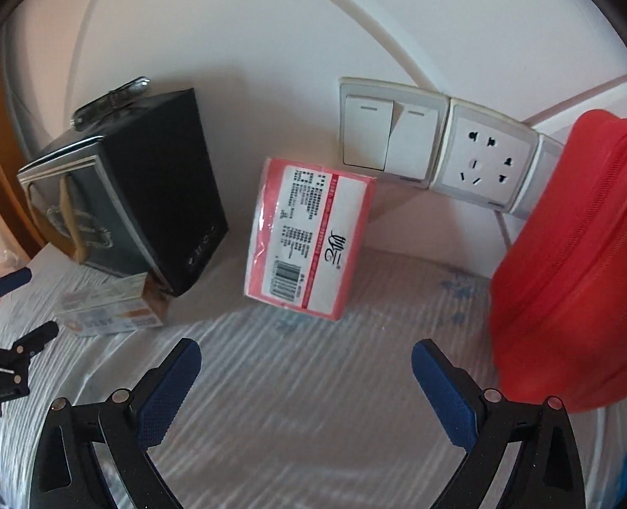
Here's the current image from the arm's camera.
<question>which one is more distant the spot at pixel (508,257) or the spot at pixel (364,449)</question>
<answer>spot at pixel (508,257)</answer>
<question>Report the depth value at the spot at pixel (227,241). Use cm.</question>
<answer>28.9</answer>
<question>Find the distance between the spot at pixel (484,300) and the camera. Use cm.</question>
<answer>23.0</answer>
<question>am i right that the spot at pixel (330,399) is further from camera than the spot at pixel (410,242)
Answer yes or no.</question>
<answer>No</answer>
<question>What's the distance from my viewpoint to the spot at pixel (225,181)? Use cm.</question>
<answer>25.2</answer>
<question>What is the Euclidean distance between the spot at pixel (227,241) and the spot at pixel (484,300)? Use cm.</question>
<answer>29.7</answer>
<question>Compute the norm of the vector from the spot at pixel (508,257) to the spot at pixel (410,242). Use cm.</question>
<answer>10.0</answer>
